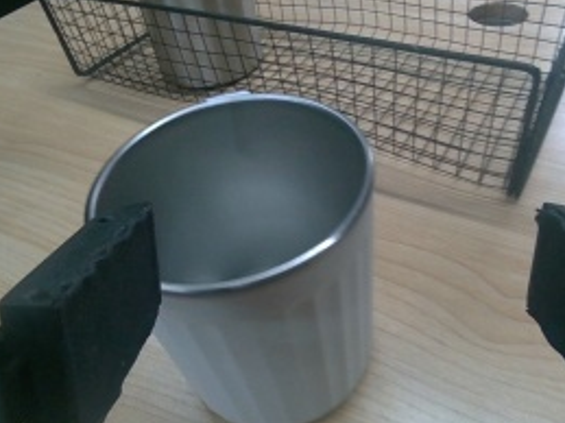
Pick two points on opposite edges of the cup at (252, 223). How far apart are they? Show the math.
Actual span ≈ 12.3 cm
Edges: (187, 110), (350, 394)
Span in the image = √((350 − 187)² + (394 − 110)²) = 327 px
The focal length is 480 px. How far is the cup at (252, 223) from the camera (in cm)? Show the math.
Distance from the camera = focal length × actual span / span in the image = 480 × 12.3 / 327 = 18.1 cm
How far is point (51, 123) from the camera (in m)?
0.38
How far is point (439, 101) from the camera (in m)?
0.33
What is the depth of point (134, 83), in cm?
40.5
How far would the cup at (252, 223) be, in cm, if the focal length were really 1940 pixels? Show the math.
Distance from the camera = focal length × actual span / span in the image = 1940 × 12.3 / 327 = 73.0 cm
